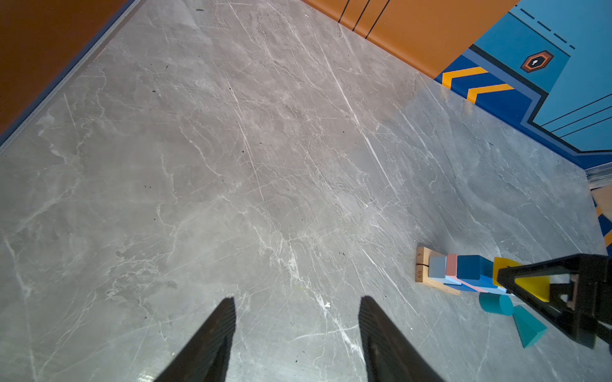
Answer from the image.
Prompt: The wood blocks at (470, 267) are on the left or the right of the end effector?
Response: right

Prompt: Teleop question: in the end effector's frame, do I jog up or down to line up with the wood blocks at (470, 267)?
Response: down

